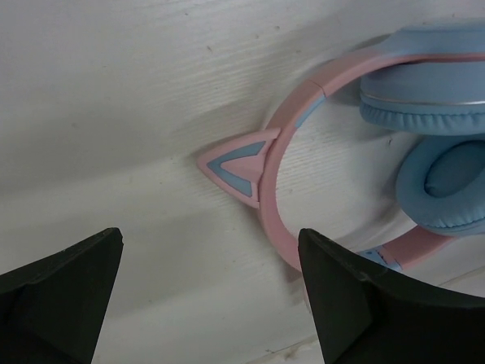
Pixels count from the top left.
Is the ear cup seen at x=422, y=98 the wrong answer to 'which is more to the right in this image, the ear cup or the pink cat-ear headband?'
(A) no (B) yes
(A) no
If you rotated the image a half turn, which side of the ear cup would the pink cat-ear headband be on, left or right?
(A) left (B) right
(B) right
